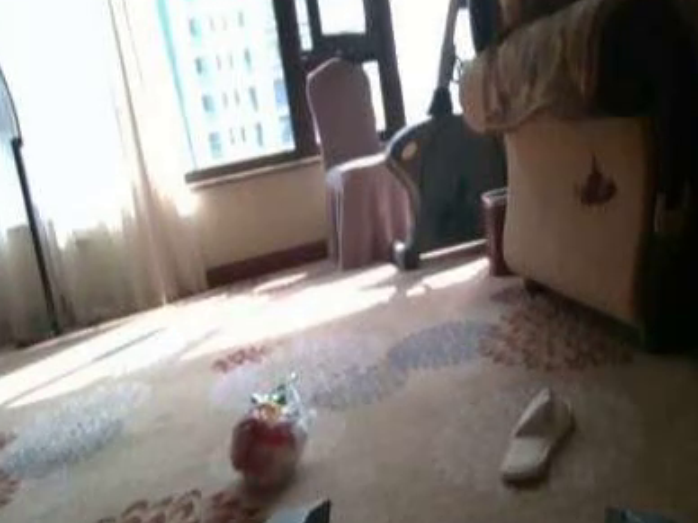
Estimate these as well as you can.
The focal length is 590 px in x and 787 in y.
line length the red-white packet at (267, 444) to the white slipper at (538, 435) - 1.8 ft
line length the point at (578, 419) to the point at (223, 214) - 9.5 ft
line length the point at (506, 281) to the point at (252, 394) - 3.5 ft
line length the point at (62, 437) to the point at (110, 301) - 5.9 ft
